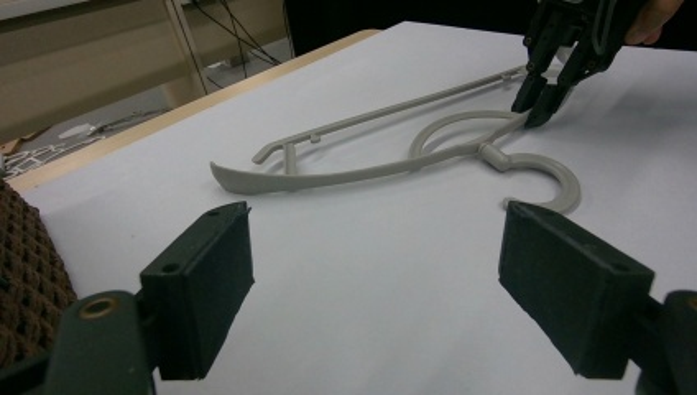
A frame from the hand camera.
the spot at pixel x=63, y=150 z distance from camera = 187 cm.
the spot at pixel x=561, y=247 distance from viewpoint = 8 cm.
the spot at pixel x=679, y=232 z distance from camera = 22 cm.
